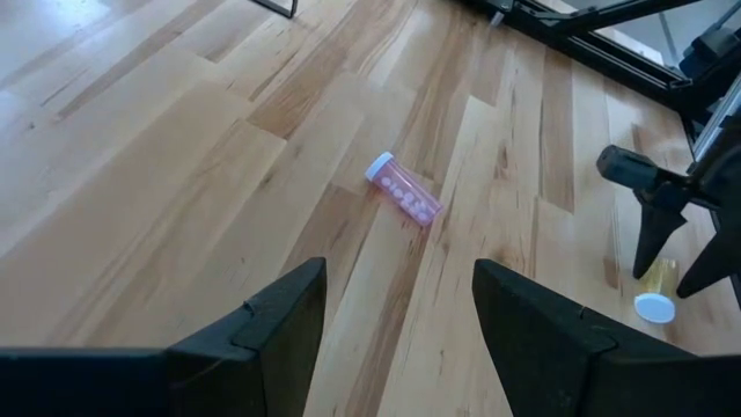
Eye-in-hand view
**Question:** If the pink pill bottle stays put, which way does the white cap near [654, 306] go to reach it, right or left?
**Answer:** left

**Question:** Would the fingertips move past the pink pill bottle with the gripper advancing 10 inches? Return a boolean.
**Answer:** true

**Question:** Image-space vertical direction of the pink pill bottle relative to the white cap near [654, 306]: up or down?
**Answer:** up

